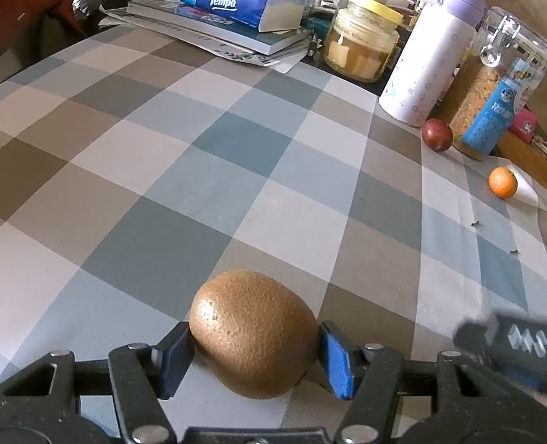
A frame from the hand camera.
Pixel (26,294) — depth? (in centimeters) 15.1 centimeters.
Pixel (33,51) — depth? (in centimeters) 36.0 centimeters.
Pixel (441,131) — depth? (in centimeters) 36.4 centimeters.
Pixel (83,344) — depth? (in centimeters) 14.6 centimeters.
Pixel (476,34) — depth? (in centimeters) 32.5 centimeters.
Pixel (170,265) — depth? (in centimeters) 19.0 centimeters.
